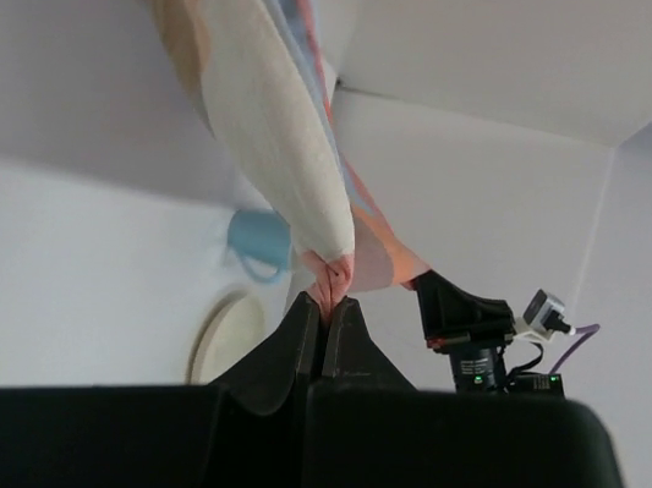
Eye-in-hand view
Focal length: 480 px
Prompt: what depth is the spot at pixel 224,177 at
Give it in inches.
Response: 25.1 inches

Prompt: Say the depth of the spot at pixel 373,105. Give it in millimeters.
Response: 1022 millimeters

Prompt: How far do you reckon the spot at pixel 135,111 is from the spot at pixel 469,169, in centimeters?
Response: 69.5 centimeters

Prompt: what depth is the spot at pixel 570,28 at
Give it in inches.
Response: 21.1 inches

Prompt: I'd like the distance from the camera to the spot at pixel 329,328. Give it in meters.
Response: 0.116 meters

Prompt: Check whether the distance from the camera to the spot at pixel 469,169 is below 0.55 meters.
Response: Nope

